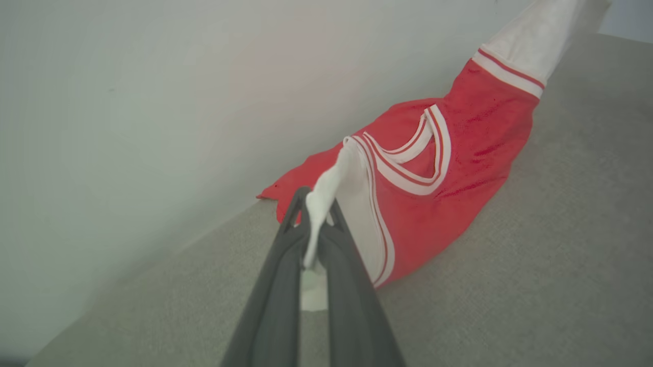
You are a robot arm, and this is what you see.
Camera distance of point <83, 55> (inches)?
11.8
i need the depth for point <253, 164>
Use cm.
50.1
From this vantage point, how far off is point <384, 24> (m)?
0.452
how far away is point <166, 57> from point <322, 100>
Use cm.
26.2
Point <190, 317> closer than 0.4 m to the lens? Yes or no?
Yes
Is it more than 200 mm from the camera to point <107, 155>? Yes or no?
Yes
